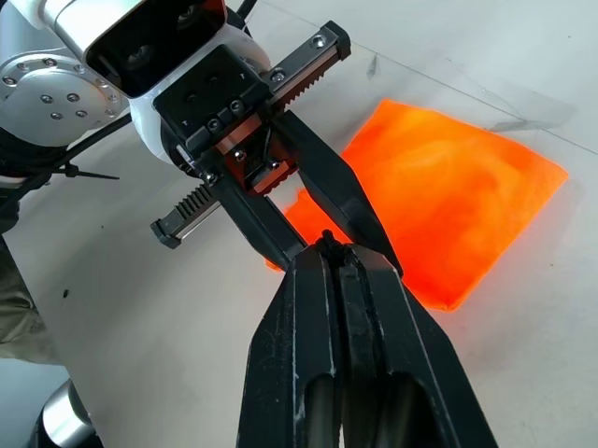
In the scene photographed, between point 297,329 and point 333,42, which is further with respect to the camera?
point 333,42

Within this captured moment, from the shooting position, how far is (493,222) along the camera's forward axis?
236 millimetres

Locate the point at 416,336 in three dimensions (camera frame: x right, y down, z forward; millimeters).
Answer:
(20, 19, 62)

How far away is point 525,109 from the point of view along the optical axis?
0.284 m

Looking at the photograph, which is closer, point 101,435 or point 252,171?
point 252,171

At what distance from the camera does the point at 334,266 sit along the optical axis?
86mm

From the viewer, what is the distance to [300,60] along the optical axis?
143 millimetres

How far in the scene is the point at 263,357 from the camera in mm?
60

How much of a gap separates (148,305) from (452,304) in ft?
0.742

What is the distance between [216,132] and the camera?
13.4cm

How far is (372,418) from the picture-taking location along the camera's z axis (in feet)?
0.201

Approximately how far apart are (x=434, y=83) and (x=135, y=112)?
0.261 m

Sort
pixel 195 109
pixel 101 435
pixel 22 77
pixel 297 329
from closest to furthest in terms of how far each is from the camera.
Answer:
pixel 297 329
pixel 195 109
pixel 22 77
pixel 101 435

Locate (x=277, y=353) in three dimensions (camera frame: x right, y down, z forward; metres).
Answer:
(-0.003, 0.021, 0.060)

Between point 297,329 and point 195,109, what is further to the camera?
point 195,109

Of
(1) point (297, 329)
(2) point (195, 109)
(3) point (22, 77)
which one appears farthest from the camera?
(3) point (22, 77)

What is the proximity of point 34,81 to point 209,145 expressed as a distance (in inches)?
4.40

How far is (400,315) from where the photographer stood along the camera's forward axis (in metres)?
0.064

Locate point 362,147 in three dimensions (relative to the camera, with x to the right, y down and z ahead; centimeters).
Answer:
(5.2, -5.9, 28.5)

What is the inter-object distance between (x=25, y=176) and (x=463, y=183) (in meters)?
0.288

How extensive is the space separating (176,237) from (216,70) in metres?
0.074

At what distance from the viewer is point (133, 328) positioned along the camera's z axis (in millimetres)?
291

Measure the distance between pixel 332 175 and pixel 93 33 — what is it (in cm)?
9.1
